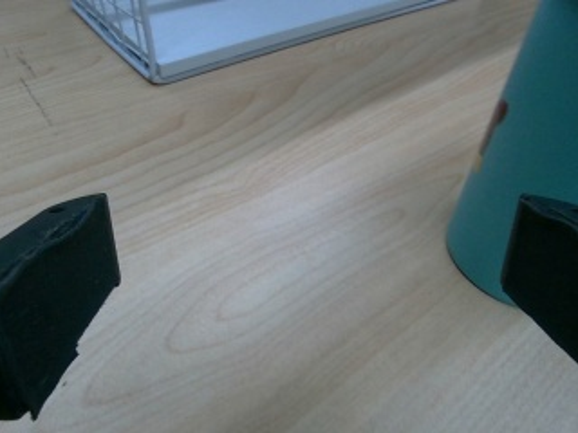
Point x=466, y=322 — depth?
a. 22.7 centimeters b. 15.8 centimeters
b. 15.8 centimeters
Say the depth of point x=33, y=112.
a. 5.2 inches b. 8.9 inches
b. 8.9 inches
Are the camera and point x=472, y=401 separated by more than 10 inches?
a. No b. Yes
a. No
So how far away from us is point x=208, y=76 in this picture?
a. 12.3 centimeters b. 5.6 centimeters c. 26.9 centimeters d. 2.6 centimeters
c. 26.9 centimeters
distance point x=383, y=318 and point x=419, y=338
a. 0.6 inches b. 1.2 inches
a. 0.6 inches
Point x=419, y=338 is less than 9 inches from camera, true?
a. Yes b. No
a. Yes
